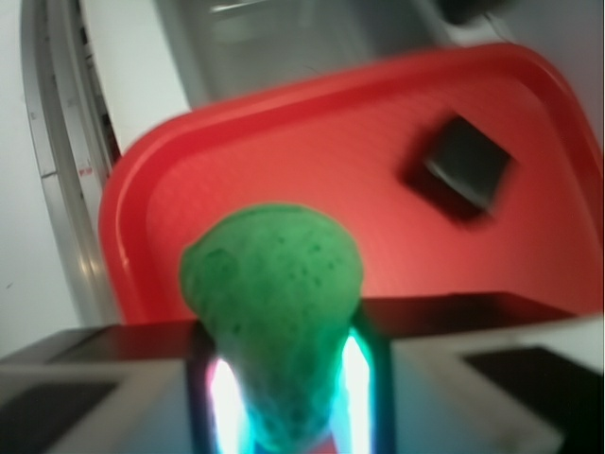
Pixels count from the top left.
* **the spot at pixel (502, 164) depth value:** 15.9 cm
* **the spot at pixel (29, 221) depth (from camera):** 16.4 cm
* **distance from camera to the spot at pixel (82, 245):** 14.6 cm
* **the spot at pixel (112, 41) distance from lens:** 17.5 cm
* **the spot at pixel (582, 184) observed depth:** 18.0 cm
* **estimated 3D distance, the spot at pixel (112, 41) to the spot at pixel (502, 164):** 23.2 cm
